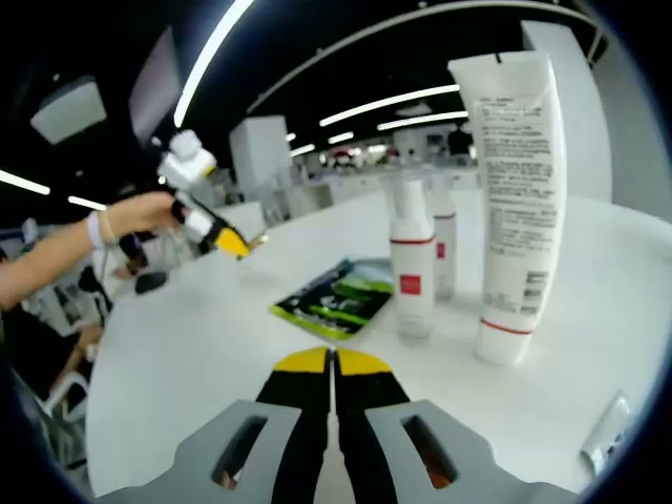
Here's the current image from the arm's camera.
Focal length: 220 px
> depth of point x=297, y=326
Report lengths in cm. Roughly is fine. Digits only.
21
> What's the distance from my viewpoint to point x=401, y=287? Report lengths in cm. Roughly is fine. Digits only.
14
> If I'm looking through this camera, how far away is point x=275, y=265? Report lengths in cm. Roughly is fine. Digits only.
38
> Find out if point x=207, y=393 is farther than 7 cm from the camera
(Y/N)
Y
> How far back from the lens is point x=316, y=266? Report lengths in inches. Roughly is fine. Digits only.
14
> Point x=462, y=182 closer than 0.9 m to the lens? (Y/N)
N
